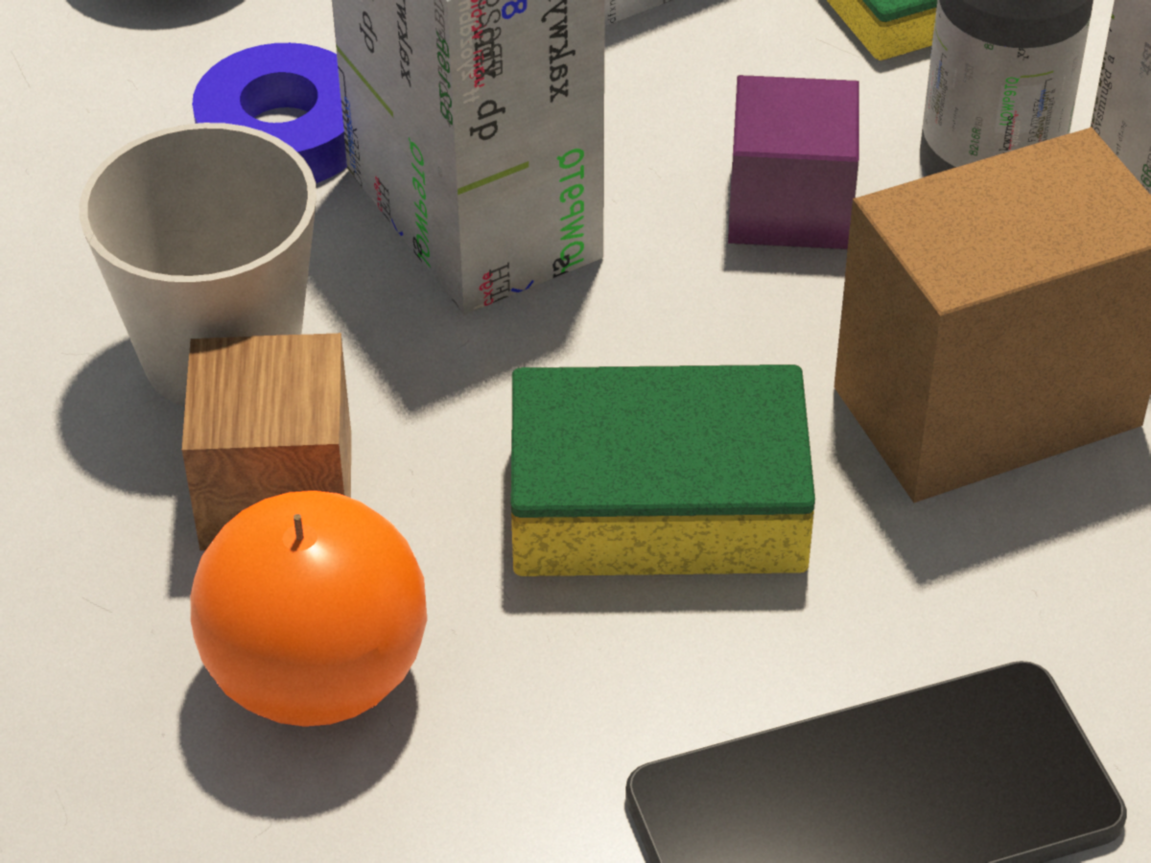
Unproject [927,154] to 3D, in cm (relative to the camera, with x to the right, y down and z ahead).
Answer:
(14.2, -11.2, 102.1)

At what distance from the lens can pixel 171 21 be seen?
1096 mm

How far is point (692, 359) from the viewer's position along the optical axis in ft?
3.14

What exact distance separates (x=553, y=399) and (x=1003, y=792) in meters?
0.21

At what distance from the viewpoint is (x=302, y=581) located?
0.79 m

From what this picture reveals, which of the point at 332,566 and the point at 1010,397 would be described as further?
the point at 1010,397

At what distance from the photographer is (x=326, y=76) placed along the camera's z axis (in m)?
1.04

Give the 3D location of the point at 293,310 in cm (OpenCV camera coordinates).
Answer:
(-10.2, -4.4, 91.9)

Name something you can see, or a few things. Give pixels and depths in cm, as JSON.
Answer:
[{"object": "box", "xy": [998, 313], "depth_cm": 84.8}, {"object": "phone", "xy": [891, 782], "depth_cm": 81.5}]

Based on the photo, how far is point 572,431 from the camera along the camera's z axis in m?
0.88

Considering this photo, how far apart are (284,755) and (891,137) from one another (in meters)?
0.38

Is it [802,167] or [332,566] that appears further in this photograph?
[802,167]

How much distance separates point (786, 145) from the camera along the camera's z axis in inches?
38.02

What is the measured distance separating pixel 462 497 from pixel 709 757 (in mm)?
147

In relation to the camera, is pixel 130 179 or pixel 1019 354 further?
pixel 130 179

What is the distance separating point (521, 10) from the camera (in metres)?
0.88

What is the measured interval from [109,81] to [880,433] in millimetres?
374

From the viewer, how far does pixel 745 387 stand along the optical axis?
0.89m
